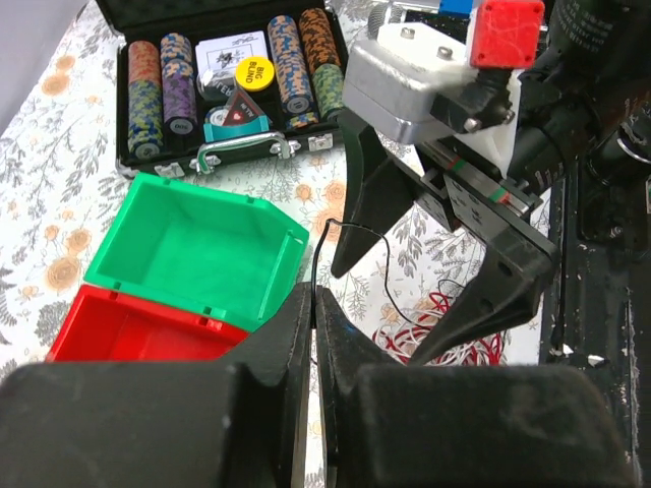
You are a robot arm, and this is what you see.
Could you tell me how far apart the spot at <550, 327> and the spot at <19, 343> really are, in cm?
56.1
Could you tell me how far apart the spot at <316, 465> and the spot at <265, 222> really are, in cm?
23.7
Could you tell me how far apart the spot at <278, 242> and the spot at <379, 143> really are, in cm?
24.1
Taking 24 cm as the threshold, is the spot at <19, 343> beyond it from the camera? Yes or no?
yes
what depth is the spot at <278, 242> at
Report lengths in cm.
44.5
Work out how far the spot at <550, 327> is from the camera's viewpoint. Report lengths in cm.
40.7
Tell me how far into the scene the spot at <379, 143> sits, measured from the camera. Report lengths in cm.
22.3
what is distance of the spot at <316, 465> to the camera
Report lengths in cm.
36.9
